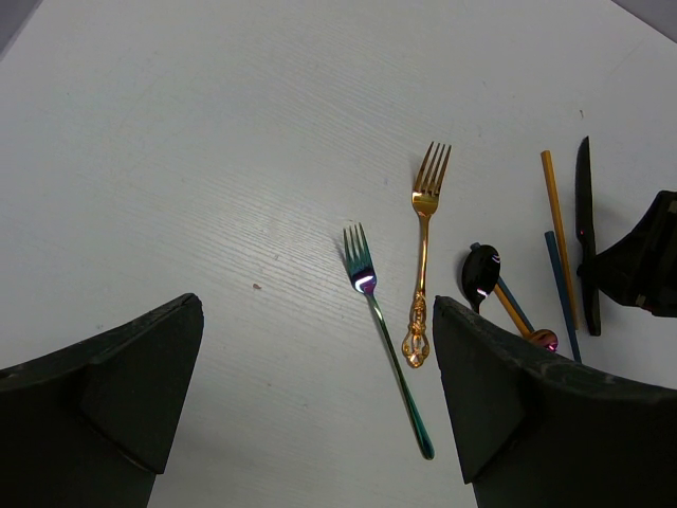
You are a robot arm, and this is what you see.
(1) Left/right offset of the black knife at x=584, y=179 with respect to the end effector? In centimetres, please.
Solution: right: 27.7 centimeters
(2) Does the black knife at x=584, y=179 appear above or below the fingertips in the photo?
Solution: above
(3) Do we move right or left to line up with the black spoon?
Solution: right
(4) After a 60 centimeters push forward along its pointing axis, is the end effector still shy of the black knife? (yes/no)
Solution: no
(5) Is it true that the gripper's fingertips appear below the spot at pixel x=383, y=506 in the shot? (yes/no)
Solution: no
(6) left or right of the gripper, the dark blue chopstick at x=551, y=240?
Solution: right
